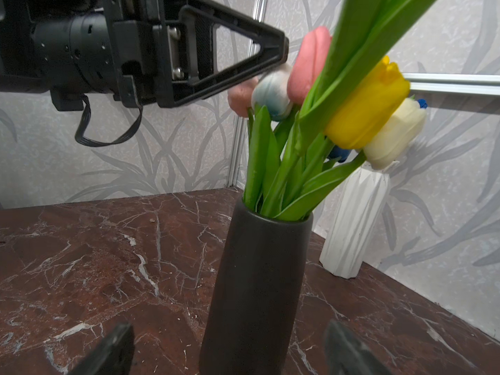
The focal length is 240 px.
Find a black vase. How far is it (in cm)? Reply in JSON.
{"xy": [261, 269], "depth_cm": 19.5}
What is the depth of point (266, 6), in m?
0.793
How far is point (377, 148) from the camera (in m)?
0.147
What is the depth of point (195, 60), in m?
0.161
